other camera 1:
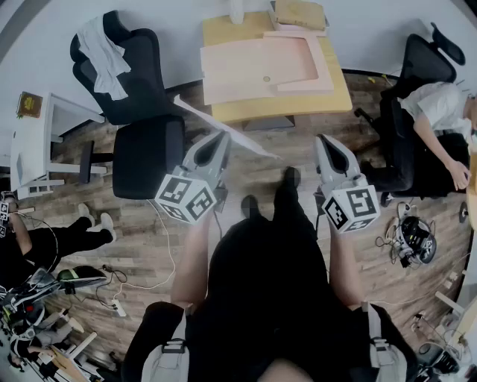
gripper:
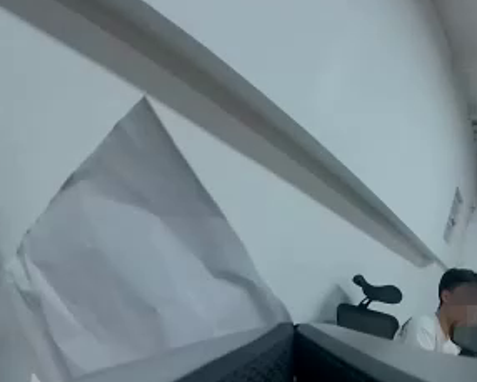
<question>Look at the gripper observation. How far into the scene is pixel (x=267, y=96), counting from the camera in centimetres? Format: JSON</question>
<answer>{"value_cm": 77.5}</answer>
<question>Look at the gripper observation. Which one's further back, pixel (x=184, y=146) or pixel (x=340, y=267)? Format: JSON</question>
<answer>{"value": "pixel (x=340, y=267)"}</answer>
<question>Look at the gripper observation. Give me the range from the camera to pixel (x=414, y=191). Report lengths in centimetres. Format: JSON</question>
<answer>{"value_cm": 140.8}</answer>
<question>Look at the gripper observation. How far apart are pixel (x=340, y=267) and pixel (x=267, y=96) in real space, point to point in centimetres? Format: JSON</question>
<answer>{"value_cm": 107.4}</answer>
